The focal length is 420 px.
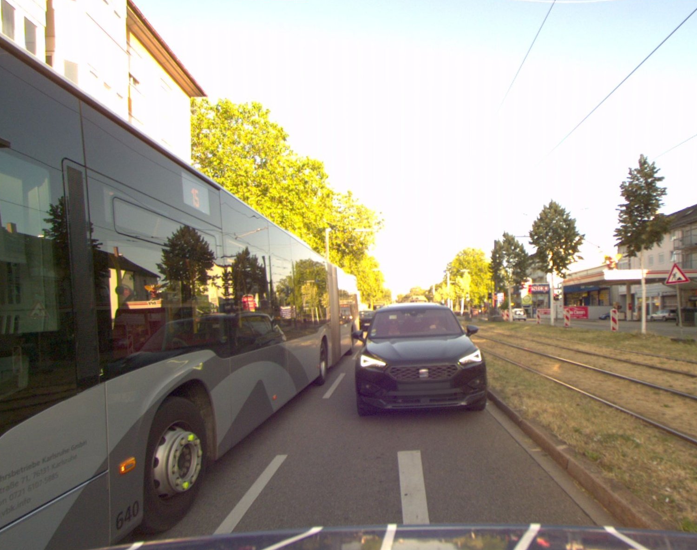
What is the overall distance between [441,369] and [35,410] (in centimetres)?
434

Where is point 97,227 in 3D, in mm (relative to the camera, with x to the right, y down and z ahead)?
(-1375, -249, 2580)

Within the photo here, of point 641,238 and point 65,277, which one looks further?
point 641,238

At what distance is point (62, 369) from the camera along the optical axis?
88.0 inches

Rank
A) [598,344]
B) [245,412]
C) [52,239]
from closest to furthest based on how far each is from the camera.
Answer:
[52,239] → [245,412] → [598,344]

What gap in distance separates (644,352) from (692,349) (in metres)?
1.63

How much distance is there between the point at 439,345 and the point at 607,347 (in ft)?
39.1

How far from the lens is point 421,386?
5.36 metres

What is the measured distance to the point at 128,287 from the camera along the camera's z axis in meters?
6.92

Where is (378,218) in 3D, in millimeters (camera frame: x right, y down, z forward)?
(4081, -6448, 50736)

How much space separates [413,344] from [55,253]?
4.87 meters

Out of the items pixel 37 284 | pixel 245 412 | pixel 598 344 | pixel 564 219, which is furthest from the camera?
pixel 564 219

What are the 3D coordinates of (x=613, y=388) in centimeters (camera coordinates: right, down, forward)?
(507, 215, 733)

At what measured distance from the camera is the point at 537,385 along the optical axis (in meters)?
7.87

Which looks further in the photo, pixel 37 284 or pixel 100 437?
pixel 100 437

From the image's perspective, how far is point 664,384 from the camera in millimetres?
7662

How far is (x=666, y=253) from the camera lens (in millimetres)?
51914

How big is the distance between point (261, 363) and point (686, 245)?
58444 mm

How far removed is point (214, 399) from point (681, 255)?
6232cm

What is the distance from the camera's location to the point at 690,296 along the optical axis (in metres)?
46.5

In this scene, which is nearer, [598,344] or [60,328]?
[60,328]

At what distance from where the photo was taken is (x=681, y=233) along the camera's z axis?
49.0 metres

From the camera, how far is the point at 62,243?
2291 mm
